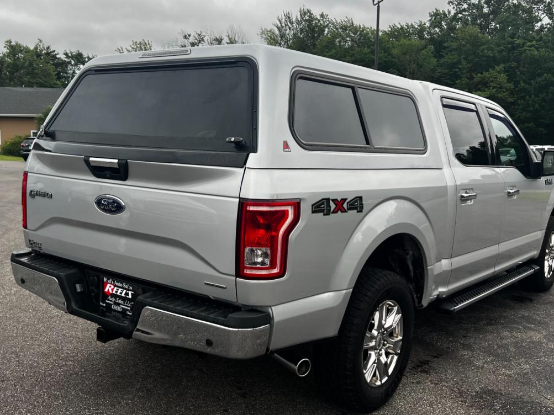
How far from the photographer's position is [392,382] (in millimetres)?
3565

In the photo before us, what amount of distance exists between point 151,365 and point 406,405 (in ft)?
5.56

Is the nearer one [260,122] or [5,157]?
[260,122]

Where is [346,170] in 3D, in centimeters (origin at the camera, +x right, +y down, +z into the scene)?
(37, -20, 316)

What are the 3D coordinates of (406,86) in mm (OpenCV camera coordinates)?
(879, -823, 4044)

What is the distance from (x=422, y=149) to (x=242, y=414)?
2.07 meters

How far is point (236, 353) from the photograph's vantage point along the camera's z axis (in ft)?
8.61

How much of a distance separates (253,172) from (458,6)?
8678 centimetres

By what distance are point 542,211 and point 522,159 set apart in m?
0.77

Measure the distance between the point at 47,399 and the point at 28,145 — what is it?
94.3 ft

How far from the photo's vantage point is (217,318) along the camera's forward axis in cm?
266

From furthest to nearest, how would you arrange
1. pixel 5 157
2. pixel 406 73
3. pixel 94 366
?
pixel 406 73
pixel 5 157
pixel 94 366

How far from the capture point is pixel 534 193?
18.2 feet

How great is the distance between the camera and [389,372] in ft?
11.6

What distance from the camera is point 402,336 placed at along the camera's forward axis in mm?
3633

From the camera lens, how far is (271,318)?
2709mm

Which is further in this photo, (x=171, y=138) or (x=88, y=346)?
(x=88, y=346)

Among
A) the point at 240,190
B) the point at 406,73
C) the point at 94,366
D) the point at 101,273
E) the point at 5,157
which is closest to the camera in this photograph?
the point at 240,190

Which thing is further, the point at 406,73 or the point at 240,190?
the point at 406,73

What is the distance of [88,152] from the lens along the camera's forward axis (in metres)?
3.33

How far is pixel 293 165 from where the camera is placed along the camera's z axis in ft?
9.26

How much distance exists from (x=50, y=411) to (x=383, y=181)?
91.3 inches

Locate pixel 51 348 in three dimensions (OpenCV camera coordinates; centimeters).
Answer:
(-167, 104, 423)
